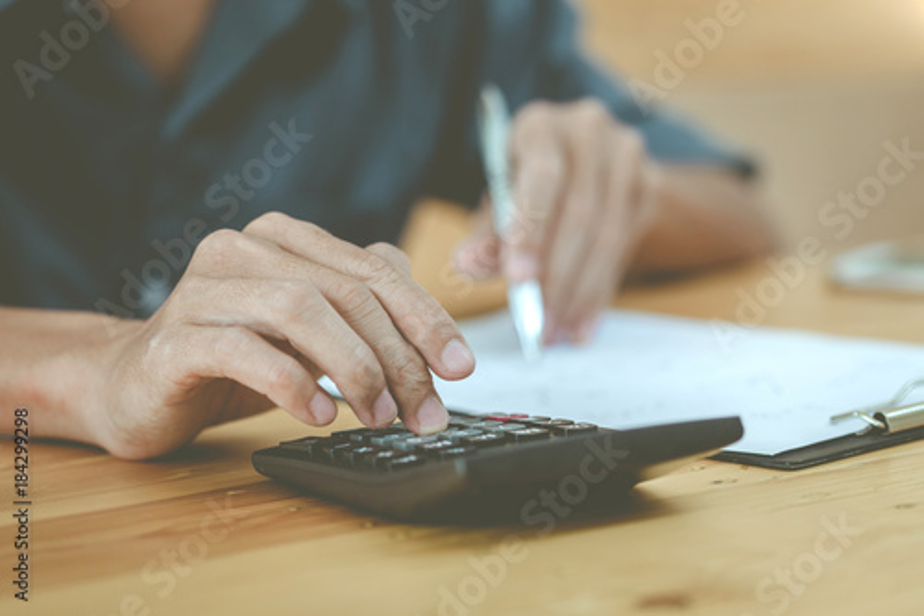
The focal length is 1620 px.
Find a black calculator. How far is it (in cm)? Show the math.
Location: (486, 465)
Edge pixels: (261, 472), (741, 431)
Size in pixels = √((741 − 261)² + (472 − 431)²) = 482 px
Actual size ≈ 14.5 cm
Depth = focal length × actual size ÷ size in pixels = 1620 × 14.5 ÷ 482 = 48.7 cm
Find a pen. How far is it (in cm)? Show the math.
Location: (505, 217)
Edge pixels: (485, 87), (534, 359)
Size in pixels = √((534 − 485)² + (359 − 87)²) = 276 px
Actual size ≈ 14.9 cm
Depth = focal length × actual size ÷ size in pixels = 1620 × 14.9 ÷ 276 = 87.5 cm
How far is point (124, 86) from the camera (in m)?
0.934
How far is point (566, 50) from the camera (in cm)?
116.9
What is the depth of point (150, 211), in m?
0.965
